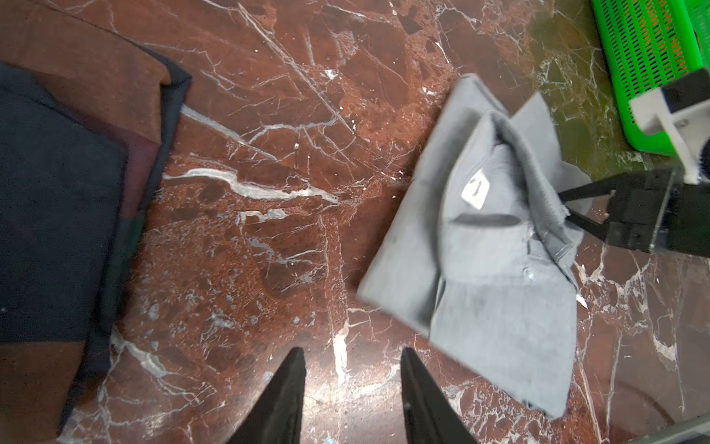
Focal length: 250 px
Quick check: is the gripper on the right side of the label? Nope.
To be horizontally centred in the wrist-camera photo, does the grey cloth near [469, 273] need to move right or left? left
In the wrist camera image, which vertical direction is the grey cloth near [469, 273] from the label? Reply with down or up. down
